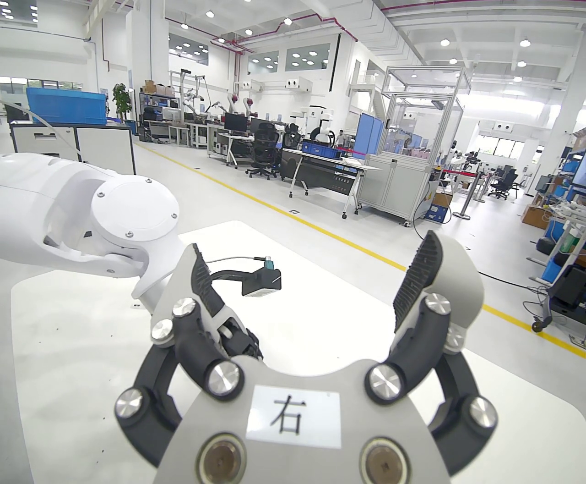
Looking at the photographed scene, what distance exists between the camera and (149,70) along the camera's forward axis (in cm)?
476.8

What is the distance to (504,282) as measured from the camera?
2017mm

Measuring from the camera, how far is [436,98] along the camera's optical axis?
265.9 centimetres

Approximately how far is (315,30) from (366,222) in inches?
225.73

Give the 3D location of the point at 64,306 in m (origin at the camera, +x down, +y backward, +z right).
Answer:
(0.150, -0.388, -0.454)

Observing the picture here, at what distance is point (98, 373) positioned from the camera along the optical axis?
0.30m

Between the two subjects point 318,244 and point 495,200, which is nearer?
point 318,244

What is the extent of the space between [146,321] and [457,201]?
580.6 cm

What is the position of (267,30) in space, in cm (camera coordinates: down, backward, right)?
(-547.4, -570.7, -76.2)

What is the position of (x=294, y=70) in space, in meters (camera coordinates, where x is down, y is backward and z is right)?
(-4.578, -6.111, -0.002)

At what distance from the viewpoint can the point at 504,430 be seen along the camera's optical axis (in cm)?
28.4

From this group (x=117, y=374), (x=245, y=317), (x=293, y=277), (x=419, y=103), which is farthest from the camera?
(x=419, y=103)

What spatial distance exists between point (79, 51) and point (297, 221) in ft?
23.21

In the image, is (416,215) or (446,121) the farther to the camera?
(416,215)

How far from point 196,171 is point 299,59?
178.08 inches

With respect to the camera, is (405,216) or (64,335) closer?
(64,335)

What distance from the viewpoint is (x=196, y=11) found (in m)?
4.77

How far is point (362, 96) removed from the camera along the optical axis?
268.32 inches

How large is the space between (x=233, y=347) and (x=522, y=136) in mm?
7831

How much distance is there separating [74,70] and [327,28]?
6.48m

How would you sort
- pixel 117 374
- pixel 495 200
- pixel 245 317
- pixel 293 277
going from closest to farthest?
pixel 117 374
pixel 245 317
pixel 293 277
pixel 495 200

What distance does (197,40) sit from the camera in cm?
559.9

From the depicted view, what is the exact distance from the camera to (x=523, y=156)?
510.2 cm
